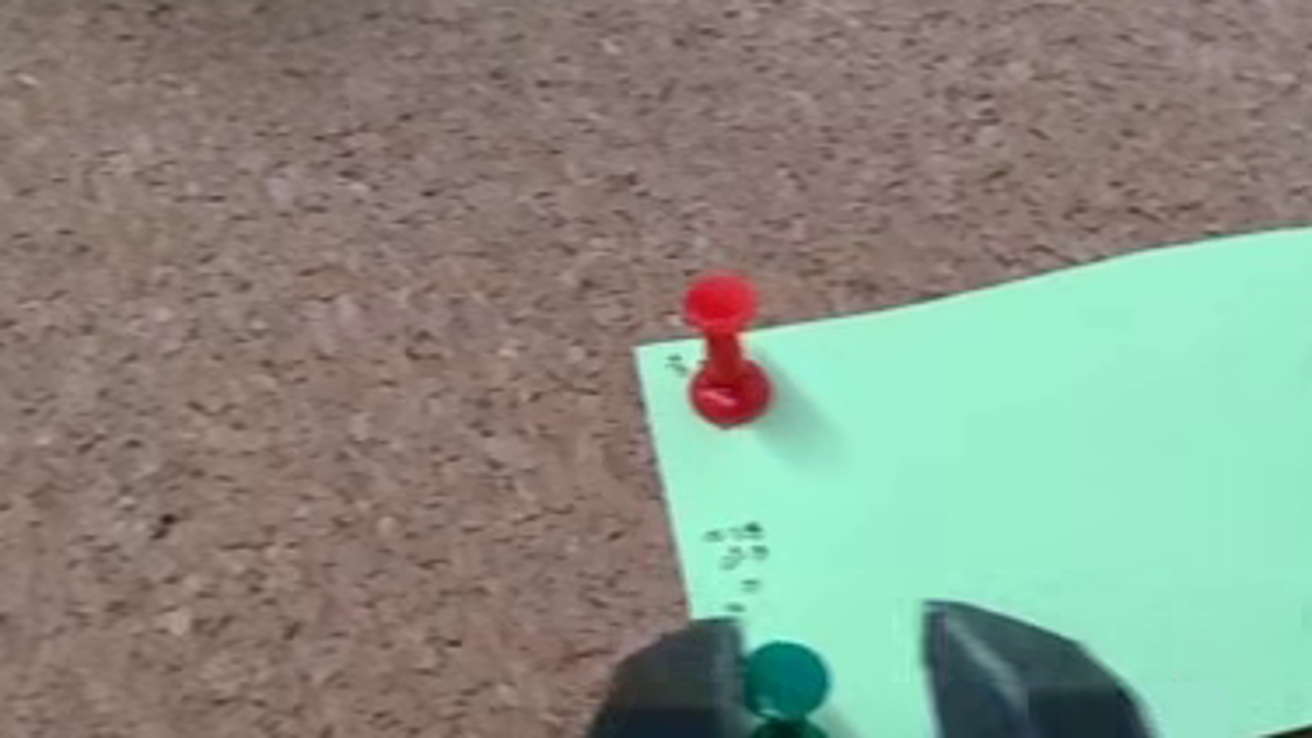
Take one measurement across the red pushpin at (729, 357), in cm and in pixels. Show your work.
True size ≈ 1.4 cm
Edge pixels: (723, 276), (735, 426)
Size in pixels = sqrt((735 - 723)^2 + (426 - 276)^2) = 150 px
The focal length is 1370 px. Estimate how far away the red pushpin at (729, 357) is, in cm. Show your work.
Depth = focal length * true size / size in pixels = 1370 * 1.4 / 150 = 12.8 cm
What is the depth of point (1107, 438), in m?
0.124
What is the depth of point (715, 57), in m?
0.156
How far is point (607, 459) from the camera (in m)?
0.124
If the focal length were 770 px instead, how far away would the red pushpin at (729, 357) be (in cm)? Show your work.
Depth = focal length * true size / size in pixels = 770 * 1.4 / 150 = 7.2 cm
